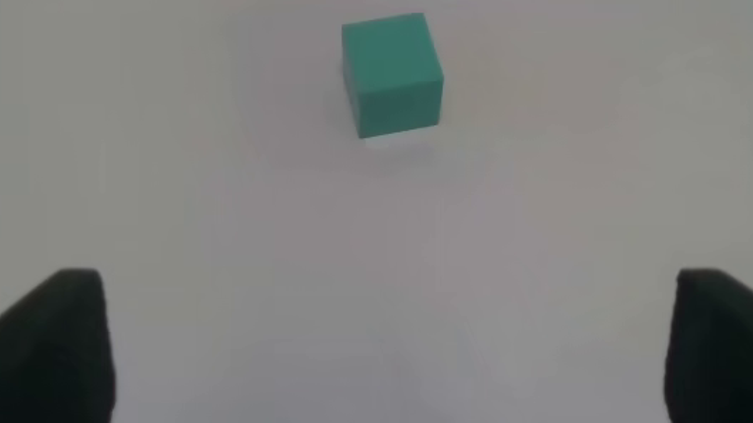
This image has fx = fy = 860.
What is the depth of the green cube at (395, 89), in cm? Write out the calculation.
True size ≈ 5.4 cm
Endpoints: (383, 19), (403, 131)
Size in pixels = √((403 − 383)² + (131 − 19)²) = 114 px
Depth = focal length × true size ÷ size in pixels = 860 × 5.4 ÷ 114 = 40.7 cm
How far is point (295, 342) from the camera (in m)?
0.348
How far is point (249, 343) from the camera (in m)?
0.347
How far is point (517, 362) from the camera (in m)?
0.346
